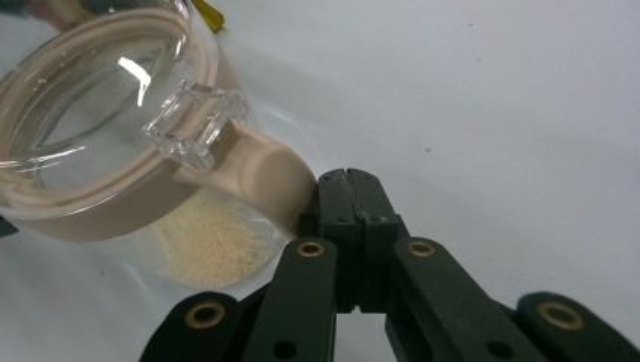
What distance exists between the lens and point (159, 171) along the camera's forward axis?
8.0cm

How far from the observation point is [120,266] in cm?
17.3

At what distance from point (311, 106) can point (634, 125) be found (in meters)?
0.17

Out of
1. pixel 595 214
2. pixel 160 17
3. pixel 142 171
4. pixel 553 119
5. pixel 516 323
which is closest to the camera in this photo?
pixel 516 323

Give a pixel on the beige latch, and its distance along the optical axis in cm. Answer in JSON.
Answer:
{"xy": [260, 177], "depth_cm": 7.8}

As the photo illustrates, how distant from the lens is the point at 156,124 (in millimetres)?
75

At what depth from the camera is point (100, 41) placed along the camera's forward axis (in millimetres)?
115

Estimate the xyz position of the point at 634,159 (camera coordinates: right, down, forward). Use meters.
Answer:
(0.147, -0.010, 0.152)

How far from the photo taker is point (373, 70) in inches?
8.21

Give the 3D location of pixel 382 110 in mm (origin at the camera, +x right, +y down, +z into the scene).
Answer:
(37, -41, 191)

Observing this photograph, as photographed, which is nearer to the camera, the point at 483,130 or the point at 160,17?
the point at 160,17

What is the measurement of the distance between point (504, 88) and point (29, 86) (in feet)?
0.71

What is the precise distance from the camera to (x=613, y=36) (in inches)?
7.38

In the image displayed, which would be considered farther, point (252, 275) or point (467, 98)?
point (467, 98)

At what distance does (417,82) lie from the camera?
0.647 ft

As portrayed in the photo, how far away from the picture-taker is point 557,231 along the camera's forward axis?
0.14 m

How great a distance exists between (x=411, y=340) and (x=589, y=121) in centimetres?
16.7

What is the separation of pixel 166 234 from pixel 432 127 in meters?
0.16
